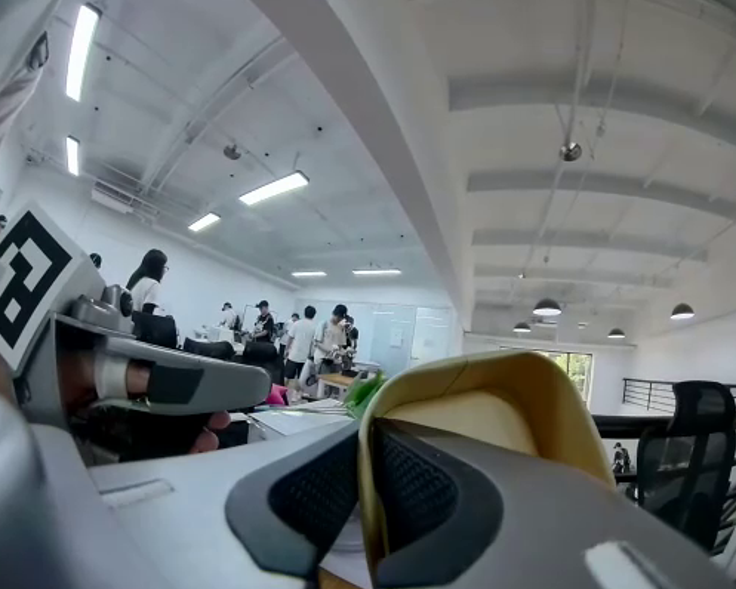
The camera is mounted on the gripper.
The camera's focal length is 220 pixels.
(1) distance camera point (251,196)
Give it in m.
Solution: I'd estimate 2.680 meters.
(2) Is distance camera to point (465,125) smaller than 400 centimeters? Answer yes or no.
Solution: Yes.
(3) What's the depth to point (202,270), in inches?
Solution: It's about 183.1 inches away.
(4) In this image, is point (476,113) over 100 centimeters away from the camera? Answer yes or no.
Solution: Yes.
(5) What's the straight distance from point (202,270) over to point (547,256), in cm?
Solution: It comes to 750.0 centimeters.
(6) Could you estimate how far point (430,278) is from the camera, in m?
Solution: Roughly 5.500 meters from the viewpoint.
